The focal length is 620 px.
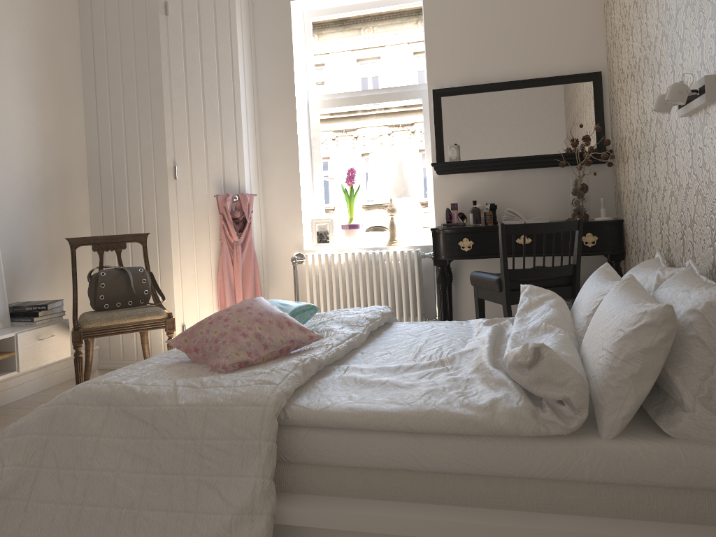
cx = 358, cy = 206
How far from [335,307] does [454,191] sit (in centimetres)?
112

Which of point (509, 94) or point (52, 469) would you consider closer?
point (52, 469)

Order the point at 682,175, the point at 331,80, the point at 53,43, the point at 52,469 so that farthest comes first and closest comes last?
1. the point at 331,80
2. the point at 53,43
3. the point at 682,175
4. the point at 52,469

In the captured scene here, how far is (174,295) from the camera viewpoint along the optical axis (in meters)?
3.95

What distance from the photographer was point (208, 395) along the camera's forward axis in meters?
1.58

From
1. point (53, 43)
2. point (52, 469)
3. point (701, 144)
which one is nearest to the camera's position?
point (52, 469)

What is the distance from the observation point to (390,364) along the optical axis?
189cm

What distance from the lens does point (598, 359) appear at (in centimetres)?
145

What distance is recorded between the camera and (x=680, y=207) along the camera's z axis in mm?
2117

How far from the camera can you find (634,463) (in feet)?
4.30

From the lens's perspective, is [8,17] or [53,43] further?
[53,43]

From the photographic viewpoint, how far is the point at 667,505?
1281 millimetres

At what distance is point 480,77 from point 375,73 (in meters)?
0.84

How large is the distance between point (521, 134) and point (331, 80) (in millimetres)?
1495

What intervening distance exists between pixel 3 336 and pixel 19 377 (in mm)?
601

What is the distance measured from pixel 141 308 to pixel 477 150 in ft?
7.49

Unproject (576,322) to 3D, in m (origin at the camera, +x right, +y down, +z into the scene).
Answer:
(0.73, 0.39, 2.05)

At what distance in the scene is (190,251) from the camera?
4013 mm

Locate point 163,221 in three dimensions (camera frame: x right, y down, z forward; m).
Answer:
(-1.25, 0.10, 3.97)

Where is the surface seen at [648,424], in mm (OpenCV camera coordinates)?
(666, 499, 1414)

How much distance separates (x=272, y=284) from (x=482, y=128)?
184 cm

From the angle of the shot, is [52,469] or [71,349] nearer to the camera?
[52,469]

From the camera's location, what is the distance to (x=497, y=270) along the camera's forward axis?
4029mm
